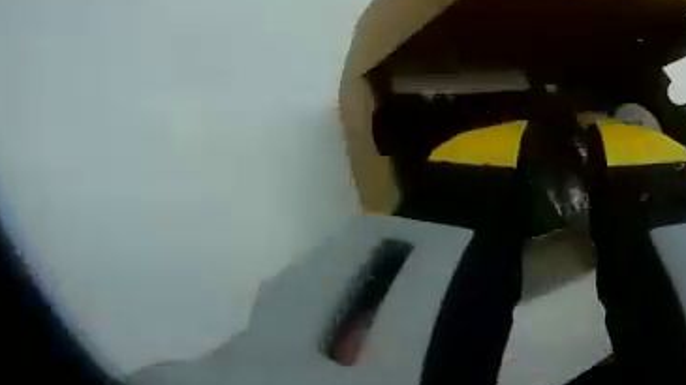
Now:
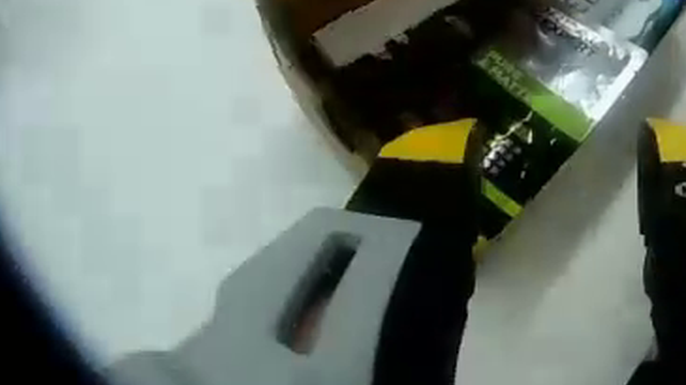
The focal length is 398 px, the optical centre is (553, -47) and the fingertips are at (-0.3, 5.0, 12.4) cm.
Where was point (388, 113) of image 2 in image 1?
[414, 144]
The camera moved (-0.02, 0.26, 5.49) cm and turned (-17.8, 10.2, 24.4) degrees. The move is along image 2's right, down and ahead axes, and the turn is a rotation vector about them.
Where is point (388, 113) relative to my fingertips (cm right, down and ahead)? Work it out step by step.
Match in image 1: (414, 144)
Lens distortion: too large to triangulate
Depth by eye ≈ 17.0 cm
Right of the camera ≈ -8.0 cm
Down from the camera ≈ 7.8 cm
Offset = (right, down, depth) − fingertips = (-8.0, 7.8, 17.0) − (-0.3, 5.0, 12.4) = (-7.7, 2.8, 4.6) cm
Would the fingertips close on that exact spot? no
